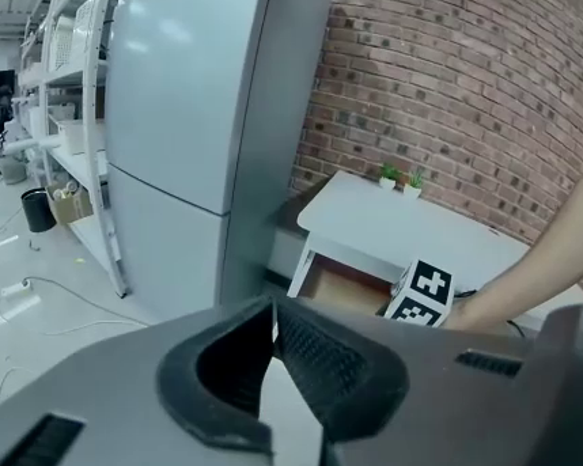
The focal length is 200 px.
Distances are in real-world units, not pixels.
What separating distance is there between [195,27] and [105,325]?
3.676 feet

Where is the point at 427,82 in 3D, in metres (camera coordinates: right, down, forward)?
(0.552, -0.560, 0.599)

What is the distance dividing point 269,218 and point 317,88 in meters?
0.589

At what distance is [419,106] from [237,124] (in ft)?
2.458

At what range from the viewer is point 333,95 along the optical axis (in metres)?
0.735

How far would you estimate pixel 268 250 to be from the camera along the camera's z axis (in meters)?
1.003

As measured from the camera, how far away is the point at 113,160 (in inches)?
18.58

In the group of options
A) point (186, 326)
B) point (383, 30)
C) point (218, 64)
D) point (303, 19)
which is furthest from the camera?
point (383, 30)

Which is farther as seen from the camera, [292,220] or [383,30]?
[292,220]

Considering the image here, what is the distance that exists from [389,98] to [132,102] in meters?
0.887

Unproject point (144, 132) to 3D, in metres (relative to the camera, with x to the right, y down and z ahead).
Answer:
(-0.355, -0.237, 0.383)

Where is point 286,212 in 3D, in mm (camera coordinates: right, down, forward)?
(-27, -104, 1049)

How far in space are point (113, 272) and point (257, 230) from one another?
2.245 feet

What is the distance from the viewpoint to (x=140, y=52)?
289mm

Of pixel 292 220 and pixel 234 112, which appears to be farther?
pixel 292 220

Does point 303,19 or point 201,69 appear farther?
point 303,19

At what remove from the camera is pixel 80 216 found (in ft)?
2.777

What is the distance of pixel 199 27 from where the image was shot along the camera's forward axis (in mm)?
242

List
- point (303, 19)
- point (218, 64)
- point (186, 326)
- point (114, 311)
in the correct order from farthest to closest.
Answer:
point (114, 311)
point (303, 19)
point (218, 64)
point (186, 326)

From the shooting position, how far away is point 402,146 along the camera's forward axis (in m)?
0.745

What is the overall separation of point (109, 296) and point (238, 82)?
1.107m

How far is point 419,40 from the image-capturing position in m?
0.526

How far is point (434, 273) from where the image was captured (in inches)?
9.59
